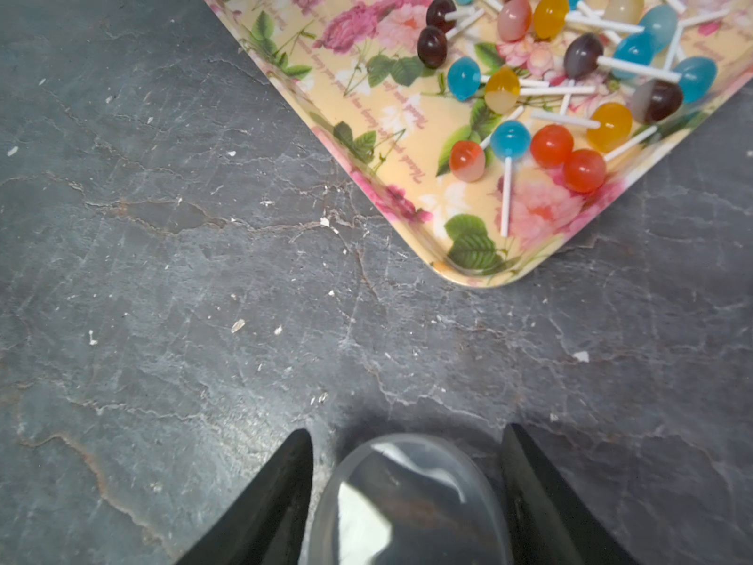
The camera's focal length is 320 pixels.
The photo places the flowered tray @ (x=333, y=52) at a depth of 17.0 cm.
Centering the tool tip on the flowered tray calls for a sideways translation of 3.9 cm to the left.
